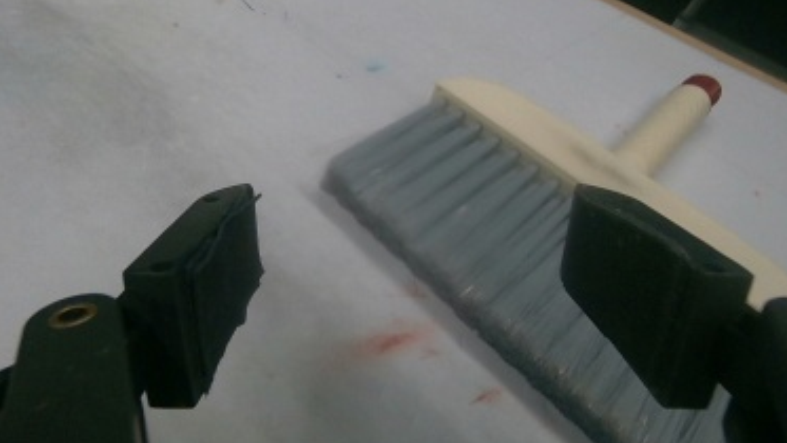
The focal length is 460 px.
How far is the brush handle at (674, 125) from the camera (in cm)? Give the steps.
Real size ≈ 2.1 cm
Opposite edges: (655, 108), (687, 136)
Size in pixels = √((687 − 655)² + (136 − 108)²) = 43 px
Distance = focal length × real size ÷ size in pixels = 460 × 2.1 ÷ 43 = 22.5 cm
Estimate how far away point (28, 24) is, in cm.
20.0
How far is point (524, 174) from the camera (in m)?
0.176
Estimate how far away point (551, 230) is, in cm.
16.0
